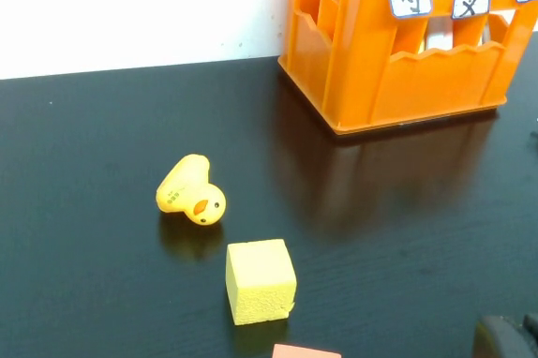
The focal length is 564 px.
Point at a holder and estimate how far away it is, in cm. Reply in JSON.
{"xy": [412, 76], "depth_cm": 49.5}
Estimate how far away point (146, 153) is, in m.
0.458
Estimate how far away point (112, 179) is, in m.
0.430
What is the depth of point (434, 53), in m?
0.484
